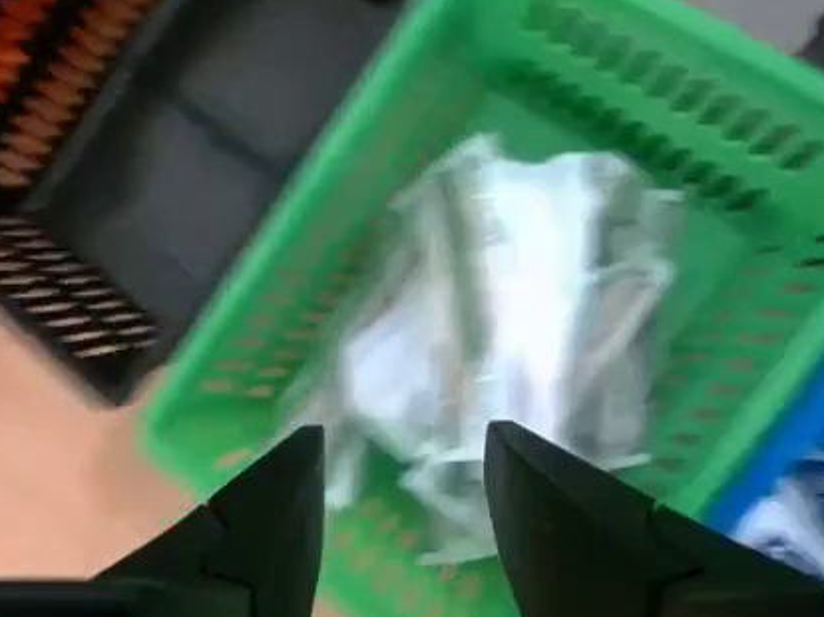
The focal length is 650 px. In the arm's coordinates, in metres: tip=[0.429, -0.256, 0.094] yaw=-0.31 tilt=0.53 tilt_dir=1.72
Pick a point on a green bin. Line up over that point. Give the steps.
Green bin: at (817, 176)
Where the gripper would land: (439, 435)
Error right in the picture ≈ 0.087 m
Error up in the picture ≈ 0.060 m
Picture right, in the arm's axes = (cos(yaw), sin(yaw)) = (cos(-0.31), sin(-0.31)) = (0.952, -0.305)
Picture up, in the arm's axes = (-sin(yaw), cos(yaw)) = (0.305, 0.952)
Move = error right · picture right + error up · picture up = 0.087 · (0.952, -0.305) + 0.060 · (0.305, 0.952) = (0.101, 0.031) m
Target = tip + move = (0.429, -0.256) + (0.101, 0.031) = (0.530, -0.225) m
Distance to move = √(0.101² + 0.031²) = 0.106 m
Already lined up (within 0.02 m)? 0.106 ≥ 0.02, so no
